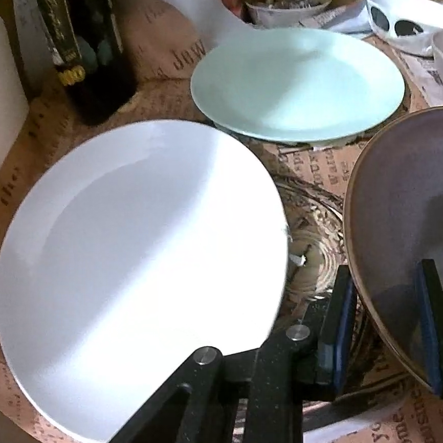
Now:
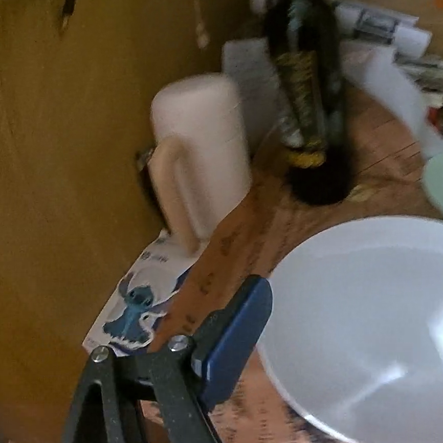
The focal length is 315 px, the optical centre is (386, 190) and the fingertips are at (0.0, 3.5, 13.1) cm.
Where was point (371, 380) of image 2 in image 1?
[81, 334]
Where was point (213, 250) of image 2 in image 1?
out of view
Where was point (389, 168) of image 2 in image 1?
[163, 66]
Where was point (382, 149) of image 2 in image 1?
[156, 45]
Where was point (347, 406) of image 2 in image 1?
[53, 366]
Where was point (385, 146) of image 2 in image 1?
[159, 40]
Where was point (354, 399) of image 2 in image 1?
[61, 357]
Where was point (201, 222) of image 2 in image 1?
out of view
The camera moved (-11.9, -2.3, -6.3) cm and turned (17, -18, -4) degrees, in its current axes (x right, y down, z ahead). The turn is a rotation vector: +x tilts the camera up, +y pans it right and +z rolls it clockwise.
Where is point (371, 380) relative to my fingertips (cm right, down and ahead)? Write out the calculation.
In image 1: (81, 334)
Lens distortion: too large to triangulate
Estimated depth ≈ 16.9 cm
Right of the camera ≈ -0.9 cm
Down from the camera ≈ 11.8 cm
From the fingertips = (right, down, depth) - fingertips = (-0.9, 11.8, 16.9) - (0.0, 3.5, 13.1) = (-0.9, 8.3, 3.8) cm
Is that point where the fingertips would close? no
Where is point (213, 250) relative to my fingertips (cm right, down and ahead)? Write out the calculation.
In image 1: out of view, so can't triangulate
Estimated depth ≈ 23.3 cm
Right of the camera ≈ -14.6 cm
Down from the camera ≈ 5.1 cm
From the fingertips = (right, down, depth) - fingertips = (-14.6, 5.1, 23.3) - (0.0, 3.5, 13.1) = (-14.6, 1.6, 10.2) cm
Is that point where the fingertips would close? no
